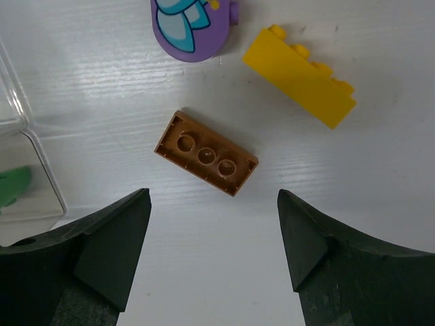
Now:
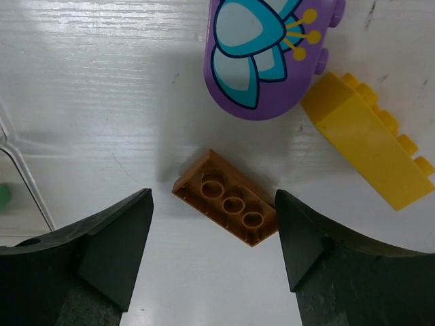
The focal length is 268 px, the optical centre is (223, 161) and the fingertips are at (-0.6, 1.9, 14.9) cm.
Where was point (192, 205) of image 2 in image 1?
[172, 161]
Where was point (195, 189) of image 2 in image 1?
[172, 146]
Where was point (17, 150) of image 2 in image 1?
[35, 134]
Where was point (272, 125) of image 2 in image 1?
[226, 82]
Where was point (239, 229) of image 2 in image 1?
[218, 180]
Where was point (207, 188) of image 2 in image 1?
[181, 143]
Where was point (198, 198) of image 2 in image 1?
[177, 155]
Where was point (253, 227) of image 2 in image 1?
[229, 176]
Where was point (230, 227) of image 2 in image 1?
[209, 179]
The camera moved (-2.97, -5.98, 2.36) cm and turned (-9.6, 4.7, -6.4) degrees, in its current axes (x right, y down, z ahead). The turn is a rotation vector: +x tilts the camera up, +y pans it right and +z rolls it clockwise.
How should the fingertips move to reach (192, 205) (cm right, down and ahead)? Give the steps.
Match in image 1: (172, 161)
Lens distortion: small
Without the rotation = (172, 161) rotated by (9.6, -4.7, 6.4) degrees = (151, 108)
Disparity in y = 108 - 205 = -97 px
Pixels from centre = 108 - 161 = -53 px
Depth = (focal length * move down - pixels from centre * move ahead) / disparity = (268 * (-5.98) - (-53) * 2.36) / (-97) = (-1602.64 - (-125.08)) / (-97) = -1477.56 / (-97) = 15.2 cm
Right of the camera = (x - centre x) * depth / focal length = (192 - 223) * 15.2 / 268 = -1.8 cm
Down from the camera = (y - centre y) * depth / focal length = (205 - 161) * 15.2 / 268 = 2.5 cm
Offset = (right, down, depth) - fingertips = (-1.8, 2.5, 15.2) - (-0.6, 1.9, 14.9) = (-1.2, 0.6, 0.3) cm
Between the fingers? yes
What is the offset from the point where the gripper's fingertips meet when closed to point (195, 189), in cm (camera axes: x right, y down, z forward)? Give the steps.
Match in image 1: (172, 146)
Lens distortion: small
Without the rotation = (172, 146) rotated by (9.6, -4.7, 6.4) degrees = (152, 92)
Disparity in y = 92 - 189 = -97 px
Pixels from centre = 92 - 161 = -69 px
Depth = (focal length * move down - pixels from centre * move ahead) / disparity = (268 * (-5.98) - (-69) * 2.36) / (-97) = (-1602.64 - (-162.84)) / (-97) = -1439.8 / (-97) = 14.8 cm
Right of the camera = (x - centre x) * depth / focal length = (195 - 223) * 14.8 / 268 = -1.5 cm
Down from the camera = (y - centre y) * depth / focal length = (189 - 161) * 14.8 / 268 = 1.5 cm
Offset = (right, down, depth) - fingertips = (-1.5, 1.5, 14.8) - (-0.6, 1.9, 14.9) = (-0.9, -0.4, -0.1) cm
Between the fingers? yes
